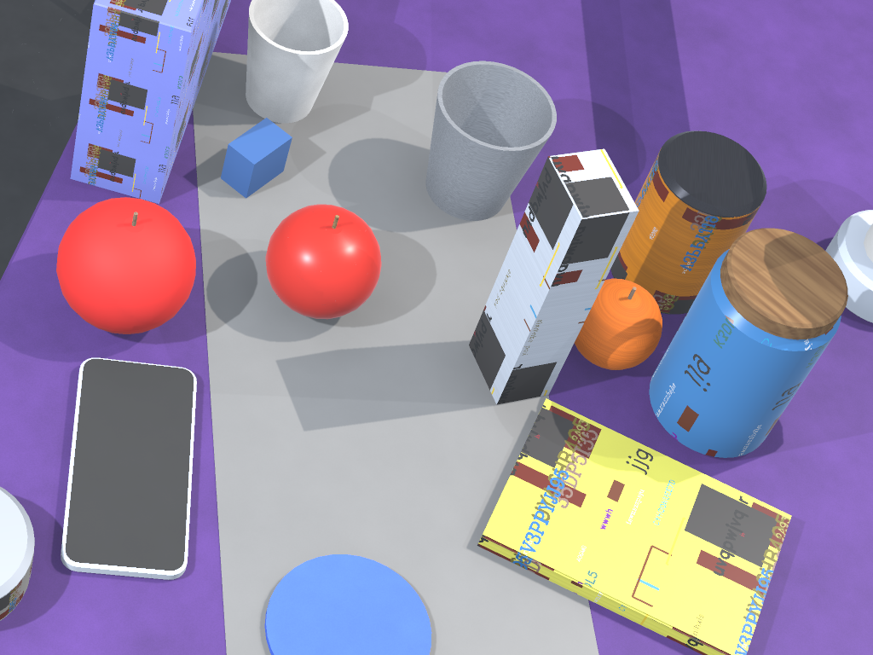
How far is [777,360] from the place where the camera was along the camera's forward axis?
110.9 centimetres

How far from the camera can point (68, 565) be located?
103.1 cm

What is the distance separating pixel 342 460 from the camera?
1.123 m

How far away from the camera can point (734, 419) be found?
3.792ft

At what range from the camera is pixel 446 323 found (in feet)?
3.967

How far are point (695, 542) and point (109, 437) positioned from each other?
0.359m

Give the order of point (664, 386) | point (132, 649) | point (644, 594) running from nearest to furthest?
point (132, 649), point (644, 594), point (664, 386)

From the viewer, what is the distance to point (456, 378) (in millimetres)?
1184

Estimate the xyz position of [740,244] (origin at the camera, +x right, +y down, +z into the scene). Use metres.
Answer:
(0.183, -0.050, 1.118)

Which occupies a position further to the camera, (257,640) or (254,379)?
(254,379)

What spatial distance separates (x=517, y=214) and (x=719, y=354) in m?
0.220

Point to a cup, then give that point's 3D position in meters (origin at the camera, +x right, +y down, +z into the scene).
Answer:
(286, 71), at (-0.099, -0.170, 1.235)

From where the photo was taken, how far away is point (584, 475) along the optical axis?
1146 mm

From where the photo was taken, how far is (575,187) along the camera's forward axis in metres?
1.053

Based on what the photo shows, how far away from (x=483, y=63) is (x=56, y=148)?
1.177m

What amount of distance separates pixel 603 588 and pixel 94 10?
0.454 metres

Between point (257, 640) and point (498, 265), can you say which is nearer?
point (257, 640)

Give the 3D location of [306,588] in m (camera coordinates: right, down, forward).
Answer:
(-0.074, 0.148, 1.059)

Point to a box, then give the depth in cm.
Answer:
(552,274), 108.2 cm
